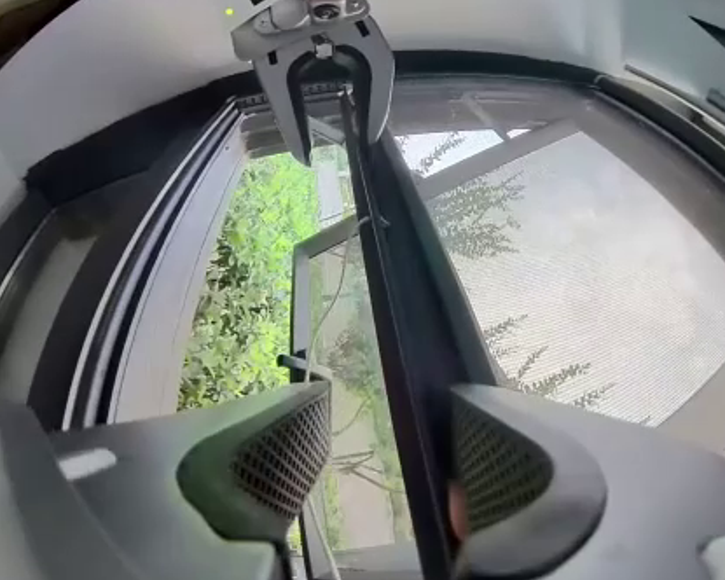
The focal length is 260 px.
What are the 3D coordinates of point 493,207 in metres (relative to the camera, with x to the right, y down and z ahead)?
(0.258, -0.161, 0.468)

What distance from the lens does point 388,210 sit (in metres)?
0.14

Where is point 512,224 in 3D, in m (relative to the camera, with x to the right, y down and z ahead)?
(0.275, -0.116, 0.430)

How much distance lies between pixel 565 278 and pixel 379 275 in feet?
1.23

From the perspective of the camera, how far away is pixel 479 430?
7.5 cm

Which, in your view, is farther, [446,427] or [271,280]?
[271,280]

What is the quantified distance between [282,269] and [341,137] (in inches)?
19.12

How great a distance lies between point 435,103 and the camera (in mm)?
403

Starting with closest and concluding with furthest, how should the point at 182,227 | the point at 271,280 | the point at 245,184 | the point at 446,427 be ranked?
the point at 446,427 < the point at 182,227 < the point at 245,184 < the point at 271,280

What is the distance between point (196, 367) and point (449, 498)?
0.42 meters

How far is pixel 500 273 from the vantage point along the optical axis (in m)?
0.40

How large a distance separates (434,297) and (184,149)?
0.32 meters

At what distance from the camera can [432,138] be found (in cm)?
48.2

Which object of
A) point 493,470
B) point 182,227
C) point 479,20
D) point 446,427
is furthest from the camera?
point 479,20

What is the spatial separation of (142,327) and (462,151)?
602 millimetres

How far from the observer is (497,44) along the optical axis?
0.33 meters

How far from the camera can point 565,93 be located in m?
0.37

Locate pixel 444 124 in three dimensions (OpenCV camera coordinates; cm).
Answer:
(16.3, -33.2, 45.7)

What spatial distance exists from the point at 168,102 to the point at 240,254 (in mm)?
378

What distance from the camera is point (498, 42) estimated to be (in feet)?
1.06

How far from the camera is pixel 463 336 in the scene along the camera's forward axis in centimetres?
11.1

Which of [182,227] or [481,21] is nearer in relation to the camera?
[182,227]

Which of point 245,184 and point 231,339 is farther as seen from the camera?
point 245,184
